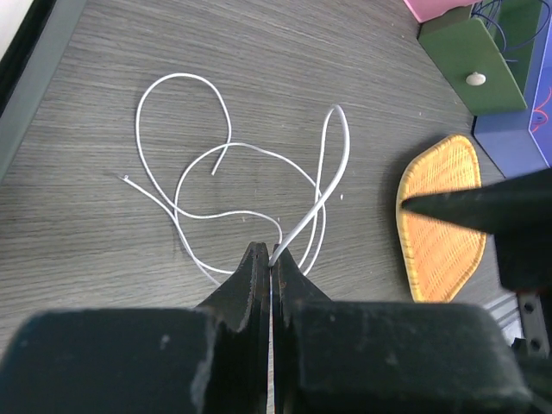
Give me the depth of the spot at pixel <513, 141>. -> 48 centimeters
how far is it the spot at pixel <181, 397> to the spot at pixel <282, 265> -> 8 centimeters
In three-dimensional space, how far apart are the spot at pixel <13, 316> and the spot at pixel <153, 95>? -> 15 centimeters
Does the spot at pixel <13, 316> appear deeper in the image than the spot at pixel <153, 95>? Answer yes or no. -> no
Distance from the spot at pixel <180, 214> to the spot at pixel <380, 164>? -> 23 centimeters
